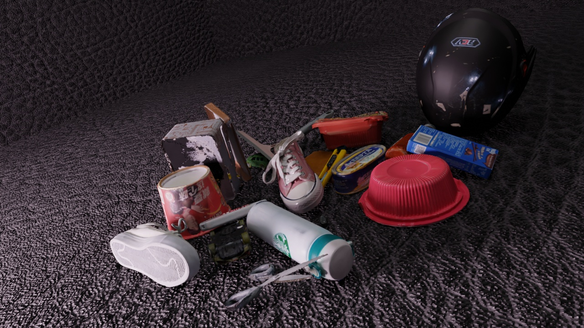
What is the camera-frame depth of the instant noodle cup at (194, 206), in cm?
85.7
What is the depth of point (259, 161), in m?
1.063
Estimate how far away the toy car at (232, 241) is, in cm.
73.6
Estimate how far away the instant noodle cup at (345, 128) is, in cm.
100.9
